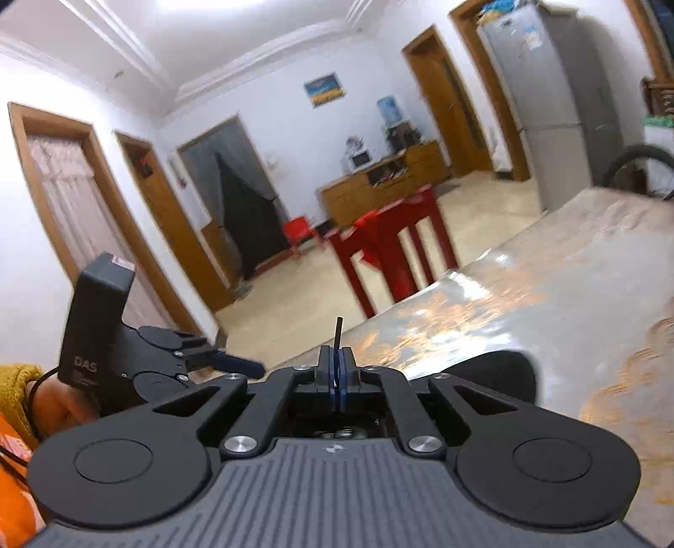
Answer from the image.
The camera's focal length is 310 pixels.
greater camera distance (point x=218, y=51, point x=117, y=141): Point x=218, y=51
closer: point x=423, y=347 or point x=461, y=190: Point x=423, y=347
deeper object, point x=293, y=337 vs point x=307, y=45: Point x=307, y=45
camera range to point x=174, y=56: 2.52m
point x=218, y=51 ↔ point x=423, y=347 distance: 4.01m
spatial distance point x=117, y=141 to point x=307, y=45: 2.70m
point x=293, y=337 to point x=461, y=190 dist: 2.27m
